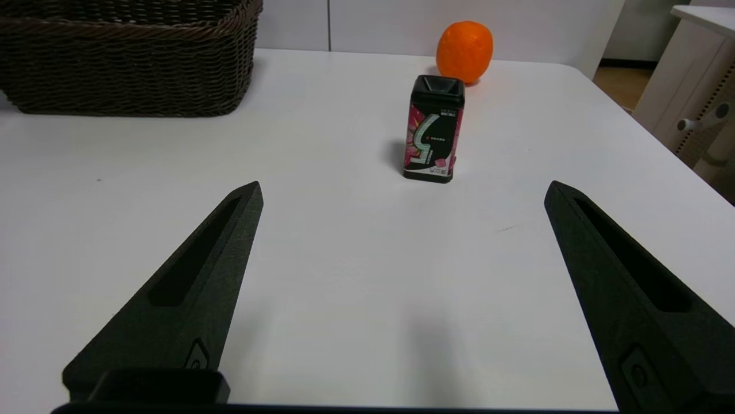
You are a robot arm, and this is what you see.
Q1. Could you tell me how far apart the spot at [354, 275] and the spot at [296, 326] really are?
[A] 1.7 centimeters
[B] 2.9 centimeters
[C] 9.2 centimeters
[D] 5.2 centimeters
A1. D

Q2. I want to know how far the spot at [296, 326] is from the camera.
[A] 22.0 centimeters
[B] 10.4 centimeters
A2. A

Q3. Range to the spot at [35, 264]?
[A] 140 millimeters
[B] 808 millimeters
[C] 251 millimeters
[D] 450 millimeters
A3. C

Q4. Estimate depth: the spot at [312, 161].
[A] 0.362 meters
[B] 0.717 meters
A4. A

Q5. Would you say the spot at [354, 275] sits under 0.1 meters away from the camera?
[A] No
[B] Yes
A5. A

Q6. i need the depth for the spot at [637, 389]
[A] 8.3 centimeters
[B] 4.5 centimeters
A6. A

